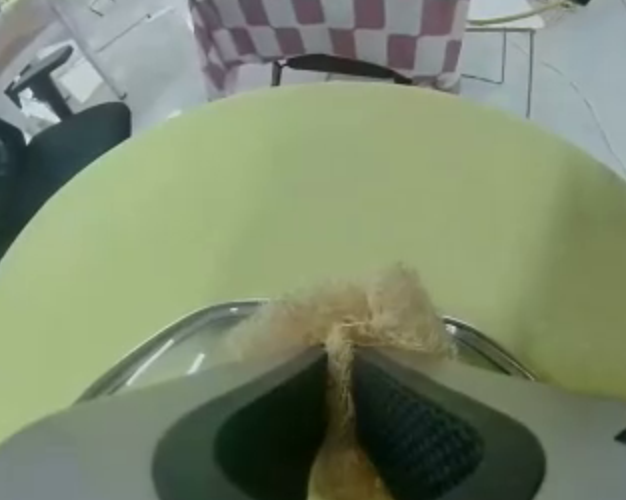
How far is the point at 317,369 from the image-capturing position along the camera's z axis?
0.336 ft

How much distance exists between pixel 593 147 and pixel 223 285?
5.064ft

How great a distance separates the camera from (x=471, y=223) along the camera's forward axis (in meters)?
0.147

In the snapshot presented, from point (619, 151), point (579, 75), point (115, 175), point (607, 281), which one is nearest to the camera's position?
point (607, 281)

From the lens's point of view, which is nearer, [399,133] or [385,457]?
[385,457]

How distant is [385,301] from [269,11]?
0.704 metres

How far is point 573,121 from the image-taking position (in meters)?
1.011

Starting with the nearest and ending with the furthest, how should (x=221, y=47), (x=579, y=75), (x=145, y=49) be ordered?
(x=221, y=47) → (x=579, y=75) → (x=145, y=49)

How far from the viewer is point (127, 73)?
1.713 m

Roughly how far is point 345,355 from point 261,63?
82.0 cm

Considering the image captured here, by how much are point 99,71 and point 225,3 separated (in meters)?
1.261

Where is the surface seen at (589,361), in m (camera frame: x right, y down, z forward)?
(0.129, 0.059, 0.111)

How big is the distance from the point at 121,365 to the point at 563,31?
2.385m

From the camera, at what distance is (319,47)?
1.982ft

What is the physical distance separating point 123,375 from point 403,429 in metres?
0.138

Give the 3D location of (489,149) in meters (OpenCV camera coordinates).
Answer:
(0.107, -0.059, 0.160)

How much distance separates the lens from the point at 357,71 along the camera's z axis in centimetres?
64.0

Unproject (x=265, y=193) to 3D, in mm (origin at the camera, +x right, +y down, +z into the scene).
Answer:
(-29, -33, 177)

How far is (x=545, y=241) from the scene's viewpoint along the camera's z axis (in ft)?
0.443

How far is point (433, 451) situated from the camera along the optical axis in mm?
71

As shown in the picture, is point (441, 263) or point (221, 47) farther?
point (221, 47)

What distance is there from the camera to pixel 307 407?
0.098m
